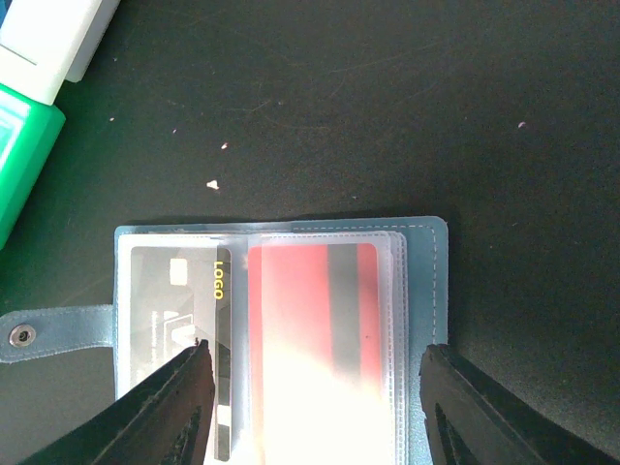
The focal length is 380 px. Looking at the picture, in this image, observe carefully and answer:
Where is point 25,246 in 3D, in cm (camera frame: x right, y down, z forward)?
(-17.5, 0.8, 23.3)

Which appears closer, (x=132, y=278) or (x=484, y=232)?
(x=484, y=232)

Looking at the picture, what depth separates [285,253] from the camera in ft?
0.460

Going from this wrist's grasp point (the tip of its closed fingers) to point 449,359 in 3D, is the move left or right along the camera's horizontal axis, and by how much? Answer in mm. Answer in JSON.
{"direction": "right", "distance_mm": 27}

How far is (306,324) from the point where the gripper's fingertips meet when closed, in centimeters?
4.0

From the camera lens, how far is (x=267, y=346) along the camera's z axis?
14.2 cm

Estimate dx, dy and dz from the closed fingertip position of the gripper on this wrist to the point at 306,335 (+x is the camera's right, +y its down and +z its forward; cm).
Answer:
(-0.3, 0.3, 3.9)

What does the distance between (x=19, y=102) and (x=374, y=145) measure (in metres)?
0.174

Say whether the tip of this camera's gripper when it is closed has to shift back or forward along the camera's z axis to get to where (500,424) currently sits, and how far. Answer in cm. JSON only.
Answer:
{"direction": "back", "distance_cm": 3.9}

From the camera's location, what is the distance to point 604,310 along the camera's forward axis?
10.9cm

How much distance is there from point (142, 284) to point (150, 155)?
0.215ft

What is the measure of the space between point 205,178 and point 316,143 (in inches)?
2.21

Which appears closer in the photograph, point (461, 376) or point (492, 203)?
point (461, 376)

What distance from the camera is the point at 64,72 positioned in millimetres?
179

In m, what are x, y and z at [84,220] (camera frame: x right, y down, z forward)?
(-0.123, -0.007, 0.209)

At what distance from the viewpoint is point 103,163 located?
0.671 ft

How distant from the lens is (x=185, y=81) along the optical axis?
18.1 centimetres

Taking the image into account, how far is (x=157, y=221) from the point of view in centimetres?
18.5

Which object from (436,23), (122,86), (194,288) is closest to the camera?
(436,23)

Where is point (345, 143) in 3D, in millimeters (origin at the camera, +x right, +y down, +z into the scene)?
(15, -34, 145)

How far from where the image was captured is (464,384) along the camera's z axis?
0.069 metres

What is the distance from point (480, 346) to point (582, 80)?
8.7cm

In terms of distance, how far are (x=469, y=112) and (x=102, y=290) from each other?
0.194m

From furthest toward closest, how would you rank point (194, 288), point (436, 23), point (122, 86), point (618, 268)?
point (122, 86) → point (194, 288) → point (436, 23) → point (618, 268)

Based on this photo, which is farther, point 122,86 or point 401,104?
point 122,86

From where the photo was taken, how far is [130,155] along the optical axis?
19.5 cm

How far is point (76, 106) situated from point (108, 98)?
0.090ft
